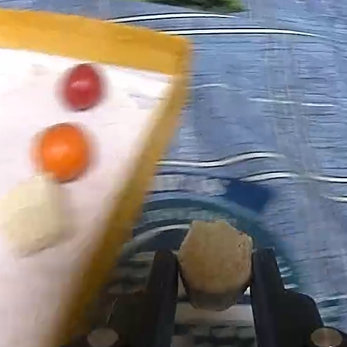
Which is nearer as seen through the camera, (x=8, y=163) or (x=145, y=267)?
(x=145, y=267)

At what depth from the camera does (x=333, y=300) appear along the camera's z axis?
0.593 feet

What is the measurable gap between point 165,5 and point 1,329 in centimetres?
27.6

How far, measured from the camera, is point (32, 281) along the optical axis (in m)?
0.186

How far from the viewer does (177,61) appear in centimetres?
26.5

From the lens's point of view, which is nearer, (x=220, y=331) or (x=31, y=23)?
(x=220, y=331)

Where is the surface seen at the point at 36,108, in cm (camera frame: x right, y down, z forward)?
(-9.6, -4.4, 26.6)

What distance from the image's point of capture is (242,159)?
240 millimetres

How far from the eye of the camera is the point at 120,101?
27.3cm

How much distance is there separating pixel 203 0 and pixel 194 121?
6.09 inches

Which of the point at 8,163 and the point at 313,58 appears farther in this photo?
the point at 313,58

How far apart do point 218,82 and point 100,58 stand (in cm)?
9.1

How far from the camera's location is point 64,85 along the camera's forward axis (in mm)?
251

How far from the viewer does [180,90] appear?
246 millimetres

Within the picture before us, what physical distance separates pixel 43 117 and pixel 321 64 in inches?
8.53

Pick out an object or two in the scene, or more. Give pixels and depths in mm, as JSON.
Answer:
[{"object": "small tan cork-like cylinder", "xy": [214, 261], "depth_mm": 112}]

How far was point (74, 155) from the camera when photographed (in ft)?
0.695

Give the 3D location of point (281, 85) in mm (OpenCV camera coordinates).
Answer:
(80, -66, 287)
